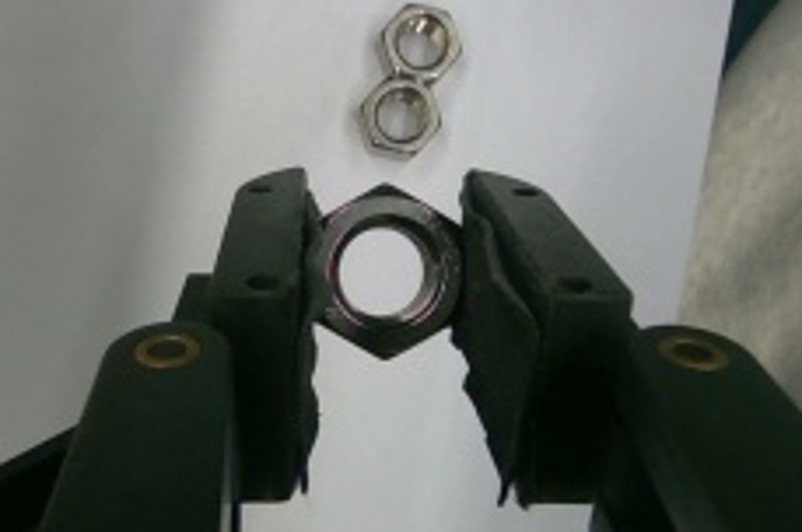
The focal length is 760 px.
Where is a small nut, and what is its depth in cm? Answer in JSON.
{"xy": [401, 99], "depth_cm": 22.3}
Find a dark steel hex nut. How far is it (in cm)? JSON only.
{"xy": [386, 208], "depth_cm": 10.8}
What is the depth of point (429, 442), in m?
0.229
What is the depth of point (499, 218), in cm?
10.1
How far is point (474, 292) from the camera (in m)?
0.103
